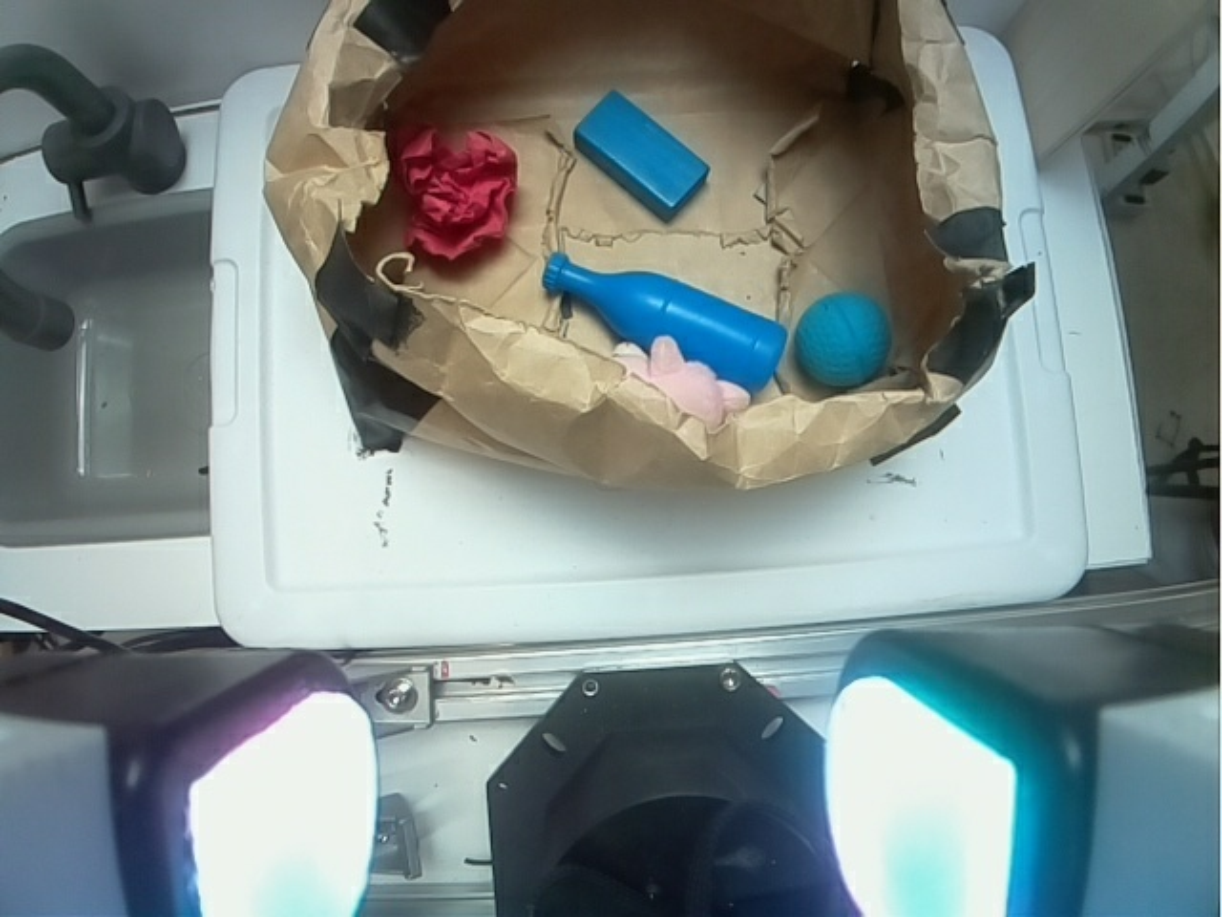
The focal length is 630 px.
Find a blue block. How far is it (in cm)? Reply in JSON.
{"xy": [642, 151], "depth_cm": 30.3}
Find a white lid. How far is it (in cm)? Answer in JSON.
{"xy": [631, 554], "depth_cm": 29.4}
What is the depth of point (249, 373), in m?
0.304
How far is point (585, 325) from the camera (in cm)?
30.1
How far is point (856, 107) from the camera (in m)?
0.302
